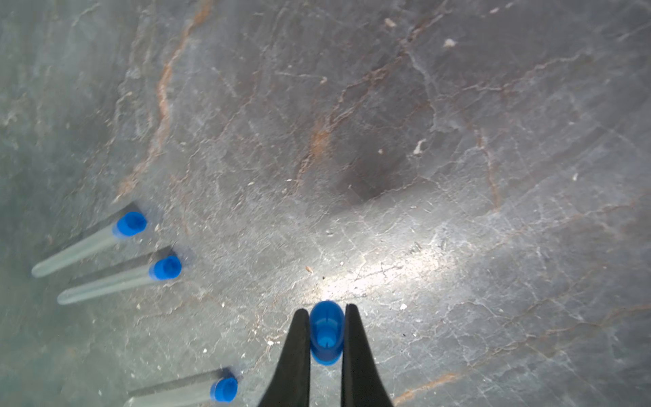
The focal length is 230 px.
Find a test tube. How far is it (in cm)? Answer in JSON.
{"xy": [132, 224], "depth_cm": 17.8}
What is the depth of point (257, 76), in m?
0.136
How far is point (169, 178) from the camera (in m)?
0.171
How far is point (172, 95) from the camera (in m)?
0.154
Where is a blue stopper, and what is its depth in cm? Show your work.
Position in the image: (224, 387)
Opposite edges: (211, 388), (237, 390)
Apparent size = √((237 - 211)² + (390 - 388)²) = 26 px
Real size ≈ 2.2 cm
Depth = focal length × real size / apparent size = 230 × 2.2 / 26 = 19.5 cm
